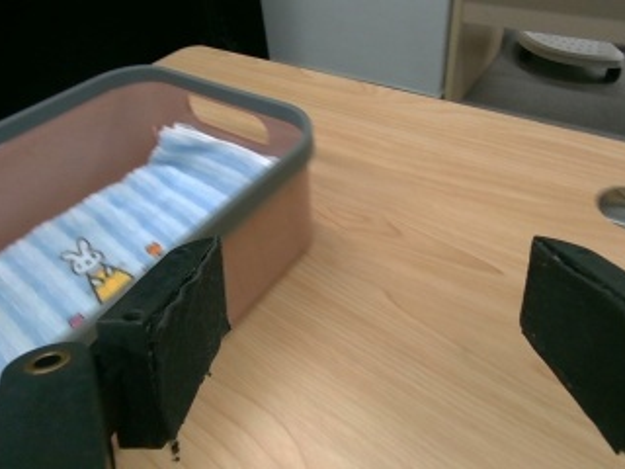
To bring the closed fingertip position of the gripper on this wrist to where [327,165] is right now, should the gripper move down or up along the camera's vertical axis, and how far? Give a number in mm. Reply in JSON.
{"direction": "up", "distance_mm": 66}

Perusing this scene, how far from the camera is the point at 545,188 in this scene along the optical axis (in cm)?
31.1

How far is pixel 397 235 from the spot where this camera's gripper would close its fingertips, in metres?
0.189

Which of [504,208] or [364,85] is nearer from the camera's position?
[504,208]

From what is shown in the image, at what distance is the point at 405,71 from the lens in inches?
55.34

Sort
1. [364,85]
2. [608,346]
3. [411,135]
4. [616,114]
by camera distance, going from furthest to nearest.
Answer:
[616,114]
[364,85]
[411,135]
[608,346]

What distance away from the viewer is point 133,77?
1.071 feet

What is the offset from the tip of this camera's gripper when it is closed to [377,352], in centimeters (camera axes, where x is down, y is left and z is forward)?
(6.0, -2.1, 12.4)

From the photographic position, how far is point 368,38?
4.576 ft

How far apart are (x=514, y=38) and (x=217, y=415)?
6.610 feet

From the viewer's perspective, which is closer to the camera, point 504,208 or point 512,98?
point 504,208

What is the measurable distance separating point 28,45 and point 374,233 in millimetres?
1150

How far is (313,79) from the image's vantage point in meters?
0.480

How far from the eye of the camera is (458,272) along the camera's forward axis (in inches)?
10.47

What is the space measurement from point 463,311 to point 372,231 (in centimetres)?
8.7

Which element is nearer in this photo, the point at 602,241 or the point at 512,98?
the point at 602,241

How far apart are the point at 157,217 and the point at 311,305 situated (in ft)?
0.409

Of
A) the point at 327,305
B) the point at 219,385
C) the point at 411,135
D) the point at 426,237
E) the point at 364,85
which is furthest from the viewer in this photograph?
the point at 364,85

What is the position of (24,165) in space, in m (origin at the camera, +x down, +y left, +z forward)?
(-0.047, 0.196, 0.300)

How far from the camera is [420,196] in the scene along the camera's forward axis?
0.321 meters

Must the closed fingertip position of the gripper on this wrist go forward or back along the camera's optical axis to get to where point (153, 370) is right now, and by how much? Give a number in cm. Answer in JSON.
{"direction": "back", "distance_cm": 4.6}

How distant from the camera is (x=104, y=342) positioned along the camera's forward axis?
0.211 ft

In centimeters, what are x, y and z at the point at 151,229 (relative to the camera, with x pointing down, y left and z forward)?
(-0.3, 10.7, 29.2)

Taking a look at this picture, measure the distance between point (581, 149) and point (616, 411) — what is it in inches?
13.32

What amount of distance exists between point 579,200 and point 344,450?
24.1 cm

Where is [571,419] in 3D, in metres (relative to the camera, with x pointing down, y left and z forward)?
(0.090, -0.125, 0.197)

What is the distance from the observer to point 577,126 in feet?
4.319
